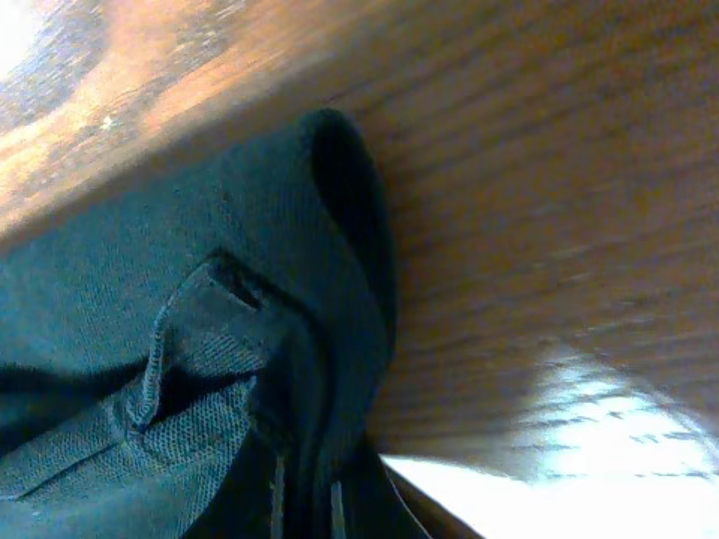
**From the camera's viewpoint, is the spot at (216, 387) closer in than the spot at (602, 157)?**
No

